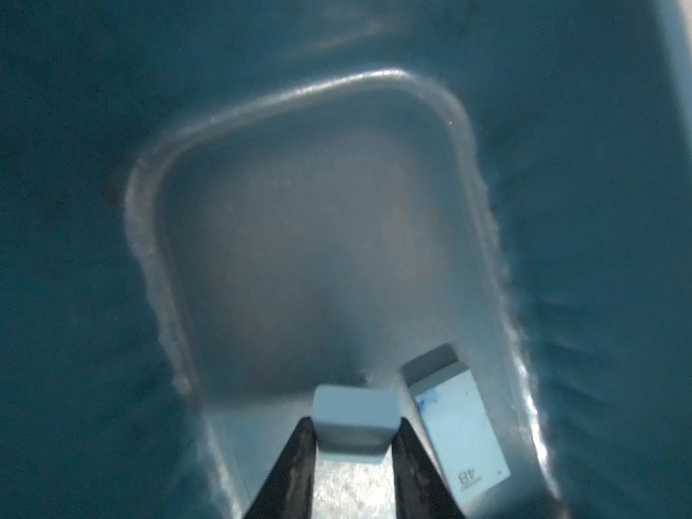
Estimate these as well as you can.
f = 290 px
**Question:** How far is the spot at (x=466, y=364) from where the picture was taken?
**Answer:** 11.9 centimetres

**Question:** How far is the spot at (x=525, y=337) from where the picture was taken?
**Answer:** 11.7 centimetres

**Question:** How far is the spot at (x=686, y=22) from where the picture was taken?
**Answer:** 5.7 centimetres

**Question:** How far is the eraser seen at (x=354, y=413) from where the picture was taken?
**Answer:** 8.5 centimetres

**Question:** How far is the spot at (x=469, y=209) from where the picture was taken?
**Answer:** 11.8 centimetres

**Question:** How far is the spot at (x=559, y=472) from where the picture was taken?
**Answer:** 11.8 centimetres

